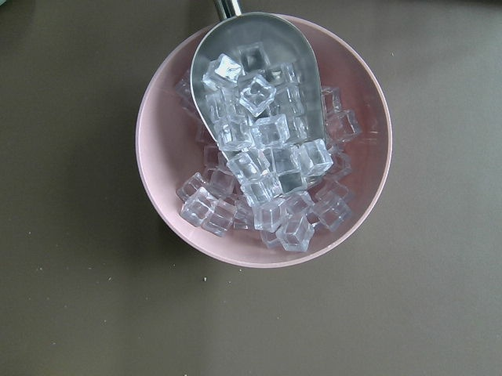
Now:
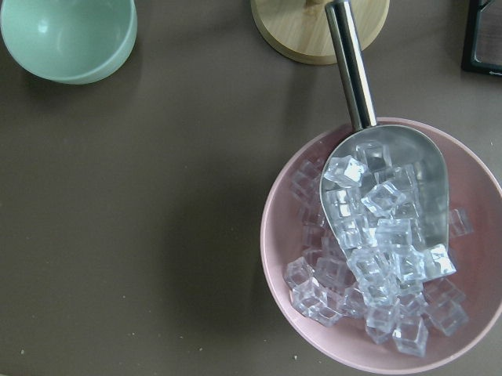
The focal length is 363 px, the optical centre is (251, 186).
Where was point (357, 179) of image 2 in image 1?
[231, 78]
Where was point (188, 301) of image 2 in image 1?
[95, 232]
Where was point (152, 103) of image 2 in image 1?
[47, 34]
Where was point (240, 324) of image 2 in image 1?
[149, 251]
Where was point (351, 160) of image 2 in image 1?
[223, 58]
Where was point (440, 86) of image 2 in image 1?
[339, 1]
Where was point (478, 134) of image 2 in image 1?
[378, 47]
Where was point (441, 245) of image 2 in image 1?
[321, 140]
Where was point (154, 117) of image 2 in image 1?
[50, 48]
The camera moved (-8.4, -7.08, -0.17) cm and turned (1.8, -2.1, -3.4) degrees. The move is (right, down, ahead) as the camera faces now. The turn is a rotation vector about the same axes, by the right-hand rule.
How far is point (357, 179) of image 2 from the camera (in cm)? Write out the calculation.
Match in image 1: (231, 78)
Lens distortion: small
Corrected for the turn = (231, 78) rotated by (-1.8, 2.1, 3.4) degrees = (250, 90)
Parallax in x = 250 - 357 = -107 px
Pixels from centre = 250 - 251 = -1 px
Depth = (focal length * move right - pixels from centre * move ahead) / parallax = (363 * (-8.4) - (-1) * (-0.17)) / (-107) = (-3049.2 - 0.17) / (-107) = -3049.37 / (-107) = 28.5 cm
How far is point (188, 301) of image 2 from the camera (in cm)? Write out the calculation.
Match in image 1: (95, 232)
Lens distortion: small
Corrected for the turn = (95, 232) rotated by (-1.8, 2.1, 3.4) degrees = (107, 234)
Parallax in x = 107 - 188 = -81 px
Pixels from centre = 107 - 251 = -144 px
Depth = (focal length * move right - pixels from centre * move ahead) / parallax = (363 * (-8.4) - (-144) * (-0.17)) / (-81) = (-3049.2 - 24.48) / (-81) = -3073.68 / (-81) = 37.9 cm
